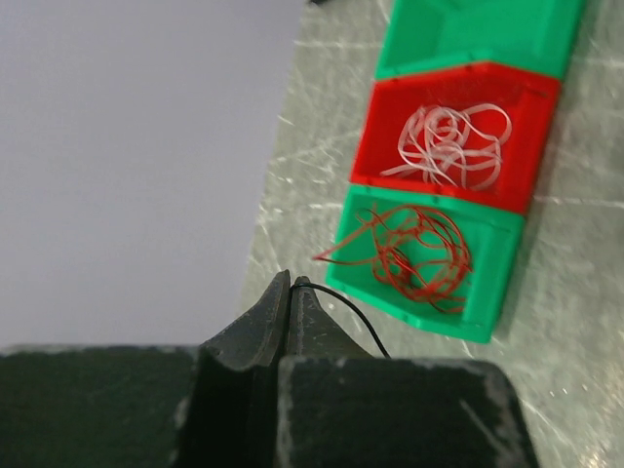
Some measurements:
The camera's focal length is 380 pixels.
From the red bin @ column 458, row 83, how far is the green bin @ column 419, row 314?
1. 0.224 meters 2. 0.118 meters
1
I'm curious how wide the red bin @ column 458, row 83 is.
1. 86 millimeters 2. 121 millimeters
2
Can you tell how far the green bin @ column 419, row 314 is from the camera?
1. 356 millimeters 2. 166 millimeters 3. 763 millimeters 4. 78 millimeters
1
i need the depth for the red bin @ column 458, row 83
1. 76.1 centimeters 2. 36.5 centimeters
2
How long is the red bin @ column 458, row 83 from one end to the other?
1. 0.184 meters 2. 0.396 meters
1
